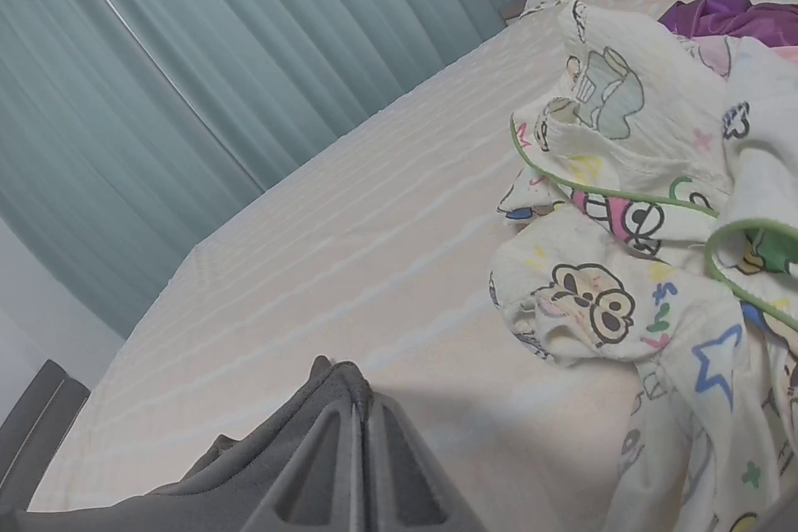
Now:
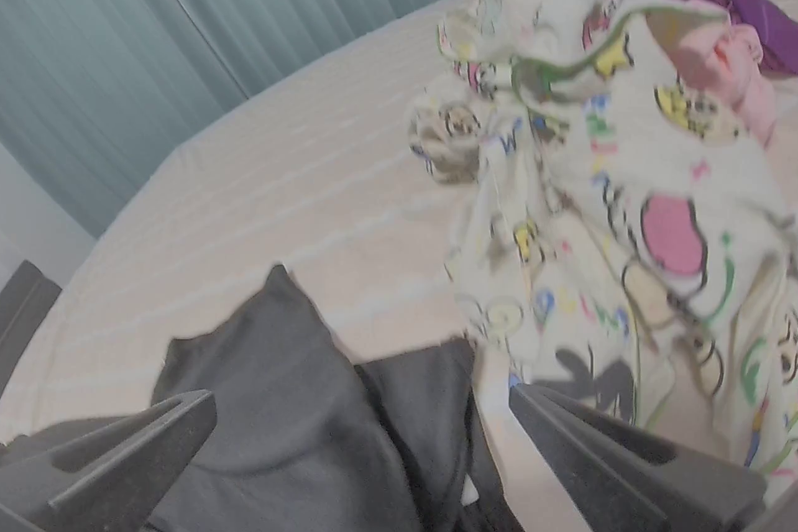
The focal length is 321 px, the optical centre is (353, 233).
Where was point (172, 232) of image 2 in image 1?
[184, 378]
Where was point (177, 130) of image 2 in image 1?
[195, 227]
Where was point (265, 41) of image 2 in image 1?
[275, 131]
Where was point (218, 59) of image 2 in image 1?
[230, 153]
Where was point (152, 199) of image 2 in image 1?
[167, 317]
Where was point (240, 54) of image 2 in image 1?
[252, 145]
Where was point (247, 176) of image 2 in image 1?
[266, 310]
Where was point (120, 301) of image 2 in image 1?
[130, 466]
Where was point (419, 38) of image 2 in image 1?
[443, 115]
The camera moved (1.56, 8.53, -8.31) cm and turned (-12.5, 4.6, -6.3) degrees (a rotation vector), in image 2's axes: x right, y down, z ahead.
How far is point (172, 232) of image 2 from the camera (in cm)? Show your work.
Match in image 1: (184, 378)
Lens distortion: too large to triangulate
Depth by eye ≈ 47.5 cm
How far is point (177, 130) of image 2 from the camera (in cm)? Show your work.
Match in image 1: (195, 227)
Lens distortion: too large to triangulate
Depth by eye ≈ 158.6 cm
